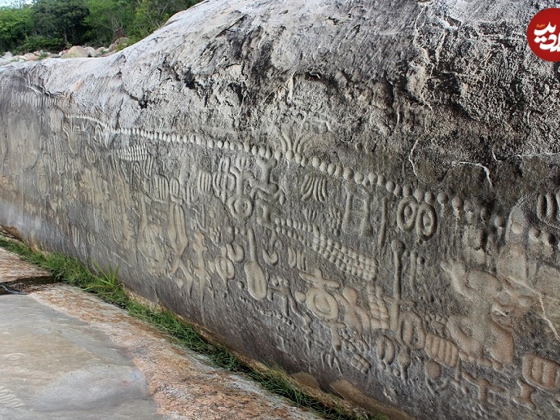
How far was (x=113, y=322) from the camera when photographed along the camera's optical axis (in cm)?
246

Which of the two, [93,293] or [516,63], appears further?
[93,293]

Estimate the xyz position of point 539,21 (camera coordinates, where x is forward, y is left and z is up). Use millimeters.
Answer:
(1281, -591, 430)

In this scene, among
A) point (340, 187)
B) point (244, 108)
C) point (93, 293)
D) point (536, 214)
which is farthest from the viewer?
point (93, 293)

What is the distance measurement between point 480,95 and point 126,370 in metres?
1.51

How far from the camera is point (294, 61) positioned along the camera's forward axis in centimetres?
179

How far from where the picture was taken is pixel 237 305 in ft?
6.59

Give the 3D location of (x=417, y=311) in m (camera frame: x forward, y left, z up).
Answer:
(1.48, -0.36, -0.27)

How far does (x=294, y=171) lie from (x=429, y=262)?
20.1 inches

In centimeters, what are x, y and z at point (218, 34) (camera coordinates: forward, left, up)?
(220, 24, 69)

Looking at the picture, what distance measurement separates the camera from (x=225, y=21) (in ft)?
7.42

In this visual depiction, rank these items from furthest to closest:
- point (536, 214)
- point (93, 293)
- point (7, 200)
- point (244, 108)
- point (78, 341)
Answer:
point (7, 200)
point (93, 293)
point (78, 341)
point (244, 108)
point (536, 214)

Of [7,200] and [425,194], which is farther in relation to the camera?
[7,200]

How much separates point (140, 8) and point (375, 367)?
13670 mm

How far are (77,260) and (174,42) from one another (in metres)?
1.34

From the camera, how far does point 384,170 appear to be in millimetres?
1477

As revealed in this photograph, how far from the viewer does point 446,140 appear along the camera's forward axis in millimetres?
1360

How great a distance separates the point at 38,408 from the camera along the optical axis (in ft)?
5.67

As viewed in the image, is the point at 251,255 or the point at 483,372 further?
the point at 251,255

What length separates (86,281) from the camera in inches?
116

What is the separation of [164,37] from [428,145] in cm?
165

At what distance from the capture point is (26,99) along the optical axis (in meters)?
3.29

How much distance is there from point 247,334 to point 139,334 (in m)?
0.57
